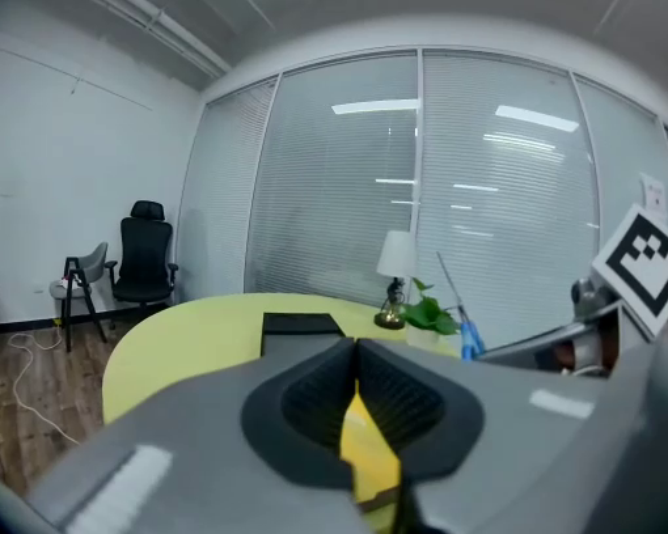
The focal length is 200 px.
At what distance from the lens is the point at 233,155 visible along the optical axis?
1.365 metres

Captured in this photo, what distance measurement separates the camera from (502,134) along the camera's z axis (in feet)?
2.240

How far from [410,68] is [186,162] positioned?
7.292 ft

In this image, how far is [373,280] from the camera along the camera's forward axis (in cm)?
102.5

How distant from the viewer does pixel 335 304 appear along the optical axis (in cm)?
96.4

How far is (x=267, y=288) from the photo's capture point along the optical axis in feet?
4.254

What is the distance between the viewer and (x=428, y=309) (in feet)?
1.693

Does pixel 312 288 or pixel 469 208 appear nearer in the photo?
pixel 469 208

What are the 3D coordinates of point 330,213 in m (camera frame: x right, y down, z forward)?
(-0.021, -0.300, 1.089)

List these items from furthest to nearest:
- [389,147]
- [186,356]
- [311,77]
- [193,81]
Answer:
[193,81] → [311,77] → [389,147] → [186,356]

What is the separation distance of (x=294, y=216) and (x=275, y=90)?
3.542ft

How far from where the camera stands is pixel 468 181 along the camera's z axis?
795 mm

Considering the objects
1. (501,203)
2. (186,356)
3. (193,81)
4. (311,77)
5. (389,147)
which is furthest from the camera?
(193,81)

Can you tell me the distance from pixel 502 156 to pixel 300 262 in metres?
1.274

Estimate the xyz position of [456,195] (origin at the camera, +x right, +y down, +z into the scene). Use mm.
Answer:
(605, -342, 827)

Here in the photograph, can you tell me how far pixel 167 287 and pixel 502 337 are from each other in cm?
246.1

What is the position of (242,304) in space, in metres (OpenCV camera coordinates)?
(-0.382, 0.163, 0.805)

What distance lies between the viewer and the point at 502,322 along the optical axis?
31.20 inches

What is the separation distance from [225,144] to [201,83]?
1259mm

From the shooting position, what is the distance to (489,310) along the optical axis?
81.5 centimetres

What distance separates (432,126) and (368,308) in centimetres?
102.7

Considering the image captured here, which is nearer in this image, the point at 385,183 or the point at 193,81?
the point at 385,183

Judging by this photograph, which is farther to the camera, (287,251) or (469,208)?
(287,251)
